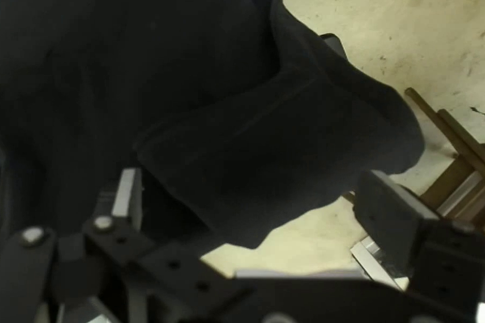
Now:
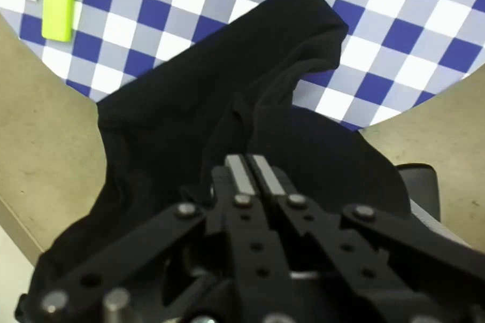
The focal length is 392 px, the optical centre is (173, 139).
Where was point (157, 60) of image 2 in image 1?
out of view
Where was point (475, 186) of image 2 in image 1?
[379, 42]
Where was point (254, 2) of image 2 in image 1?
out of view
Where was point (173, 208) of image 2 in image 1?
on the gripper
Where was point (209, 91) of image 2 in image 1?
[58, 28]
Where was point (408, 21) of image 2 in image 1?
out of view
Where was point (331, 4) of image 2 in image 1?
out of view
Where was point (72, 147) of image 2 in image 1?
out of view
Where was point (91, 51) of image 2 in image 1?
out of view
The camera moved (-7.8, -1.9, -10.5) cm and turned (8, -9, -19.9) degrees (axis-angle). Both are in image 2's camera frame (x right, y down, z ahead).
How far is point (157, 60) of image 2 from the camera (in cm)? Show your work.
In image 1: out of view, so can't triangulate
Estimated depth: about 62.7 cm
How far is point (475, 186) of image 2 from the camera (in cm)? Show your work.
In image 1: (379, 42)
Lens distortion: small
With the camera's turn undone = (379, 42) rotated by (-8, 9, 19.9) degrees = (475, 184)
Disparity in y = 184 - 186 = -2 px, too small to triangulate
Estimated depth: about 148.7 cm
